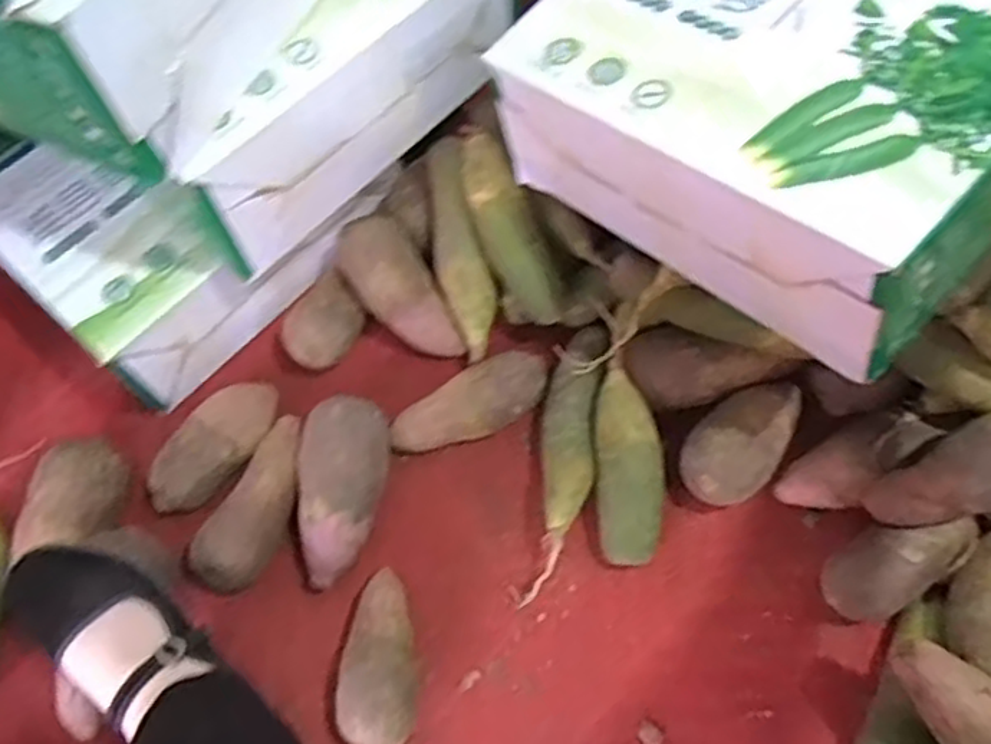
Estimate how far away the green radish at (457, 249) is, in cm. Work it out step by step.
Edges: (433, 145), (483, 356)
True size ≈ 20.8 cm
Apparent size = √((483 − 433)² + (356 − 145)²) = 217 px
Focal length ≈ 830 px
Distance from the camera = focal length × true size / apparent size = 830 × 20.8 / 217 = 79.6 cm
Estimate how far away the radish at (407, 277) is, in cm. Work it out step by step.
Edges: (352, 221), (450, 358)
True size ≈ 16.2 cm
Apparent size = √((450 − 352)² + (358 − 221)²) = 168 px
Distance from the camera = focal length × true size / apparent size = 830 × 16.2 / 168 = 80.0 cm
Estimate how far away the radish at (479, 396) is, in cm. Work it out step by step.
Edges: (395, 450), (544, 357)
True size ≈ 16.4 cm
Apparent size = √((544 − 395)² + (450 − 357)²) = 176 px
Distance from the camera = focal length × true size / apparent size = 830 × 16.4 / 176 = 77.3 cm
